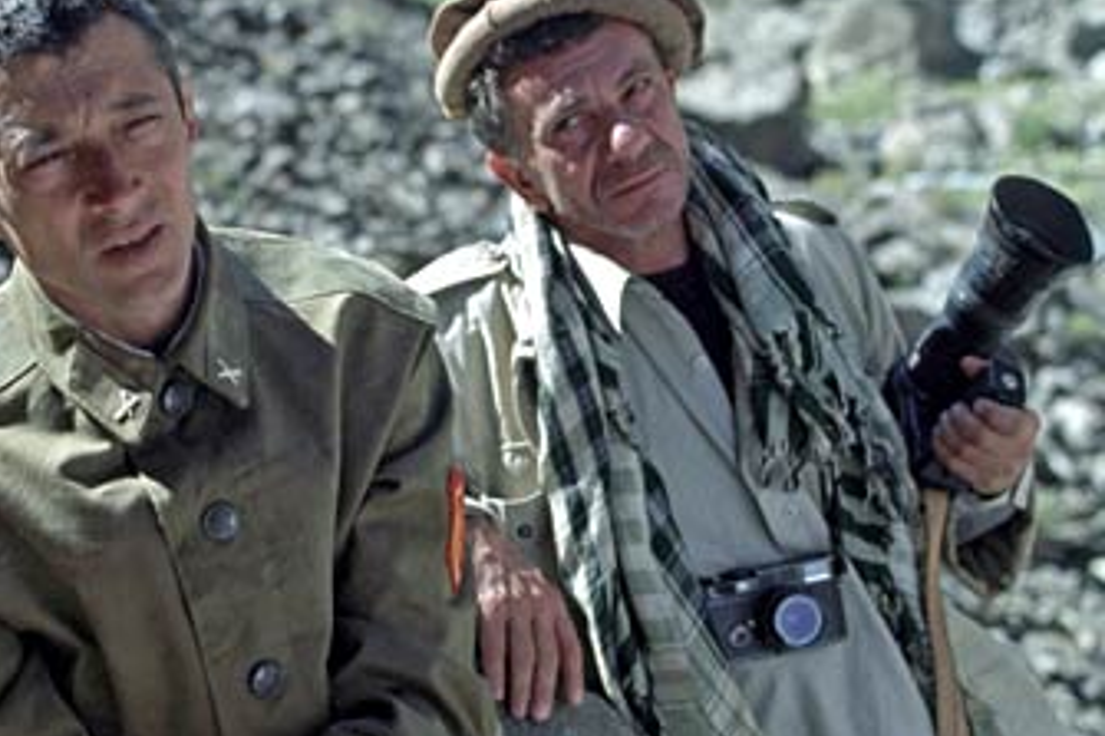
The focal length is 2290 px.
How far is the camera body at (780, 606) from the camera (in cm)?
329.3
